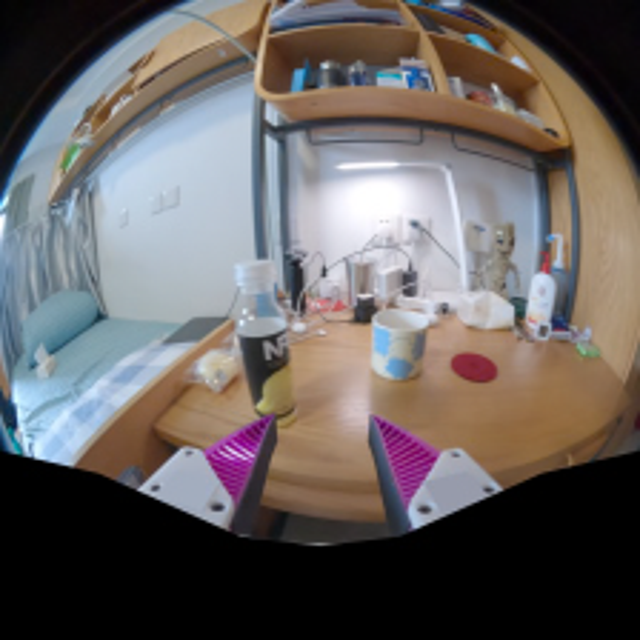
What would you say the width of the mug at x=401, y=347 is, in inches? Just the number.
3.1
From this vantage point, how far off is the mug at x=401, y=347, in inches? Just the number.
13.9
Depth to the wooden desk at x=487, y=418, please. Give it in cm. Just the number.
26.7
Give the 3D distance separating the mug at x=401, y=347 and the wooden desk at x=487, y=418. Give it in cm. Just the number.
17.1
